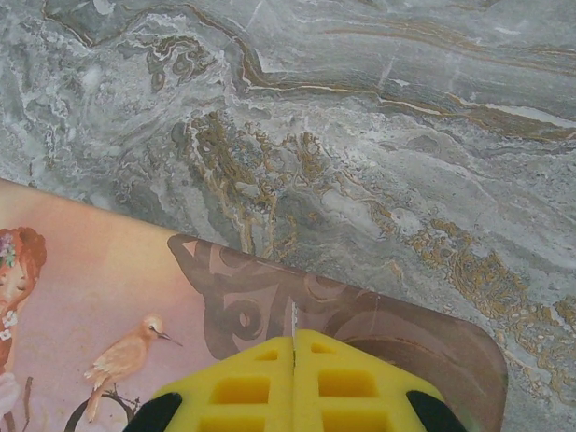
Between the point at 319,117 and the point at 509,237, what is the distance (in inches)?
4.96

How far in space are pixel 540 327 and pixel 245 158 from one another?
0.598ft

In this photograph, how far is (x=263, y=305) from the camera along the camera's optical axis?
0.121 meters

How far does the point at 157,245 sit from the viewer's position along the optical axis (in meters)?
0.131

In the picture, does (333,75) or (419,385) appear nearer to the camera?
(419,385)

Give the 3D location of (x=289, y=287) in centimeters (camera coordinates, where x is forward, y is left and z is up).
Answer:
(12.2, -0.1, -2.4)

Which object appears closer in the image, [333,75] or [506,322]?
[506,322]

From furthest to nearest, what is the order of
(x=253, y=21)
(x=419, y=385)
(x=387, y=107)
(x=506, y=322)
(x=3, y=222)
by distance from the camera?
(x=253, y=21) > (x=387, y=107) > (x=506, y=322) > (x=3, y=222) > (x=419, y=385)

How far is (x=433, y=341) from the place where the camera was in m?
0.109

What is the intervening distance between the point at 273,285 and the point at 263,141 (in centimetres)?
12.9

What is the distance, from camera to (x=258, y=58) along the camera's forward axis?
0.248 m

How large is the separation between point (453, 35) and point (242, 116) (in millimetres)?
142

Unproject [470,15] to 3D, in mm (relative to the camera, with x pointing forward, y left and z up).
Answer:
(228, -115, 127)

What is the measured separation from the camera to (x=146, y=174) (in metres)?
0.239

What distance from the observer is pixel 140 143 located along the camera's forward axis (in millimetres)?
247

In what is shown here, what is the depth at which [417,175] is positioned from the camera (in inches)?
8.08

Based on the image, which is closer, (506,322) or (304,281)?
(304,281)

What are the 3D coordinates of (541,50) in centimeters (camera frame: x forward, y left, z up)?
(21.2, -15.0, 9.8)

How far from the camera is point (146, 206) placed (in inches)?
9.14

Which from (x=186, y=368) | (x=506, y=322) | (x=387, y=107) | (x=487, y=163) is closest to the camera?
(x=186, y=368)

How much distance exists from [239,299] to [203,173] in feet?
0.419

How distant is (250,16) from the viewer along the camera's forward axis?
260mm

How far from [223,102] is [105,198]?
0.101 m
